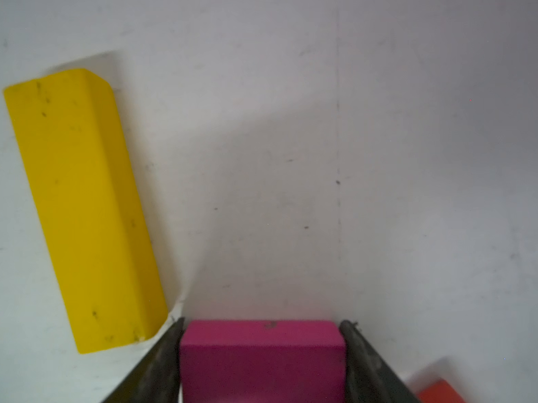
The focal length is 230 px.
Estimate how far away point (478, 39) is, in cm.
8.0
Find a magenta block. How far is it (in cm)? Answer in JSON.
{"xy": [249, 364], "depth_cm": 7.9}
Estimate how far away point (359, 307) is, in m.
0.092
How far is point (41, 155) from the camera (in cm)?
7.3
